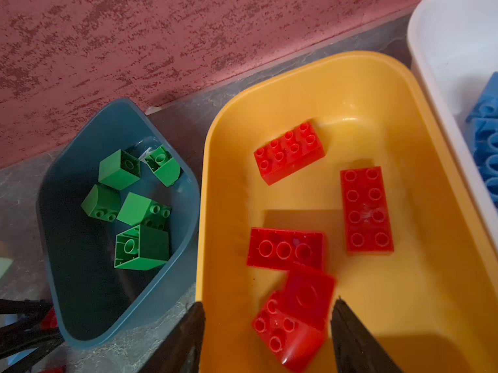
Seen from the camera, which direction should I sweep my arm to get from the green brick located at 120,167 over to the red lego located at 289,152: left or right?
right
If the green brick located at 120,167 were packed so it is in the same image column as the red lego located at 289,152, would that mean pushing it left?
no
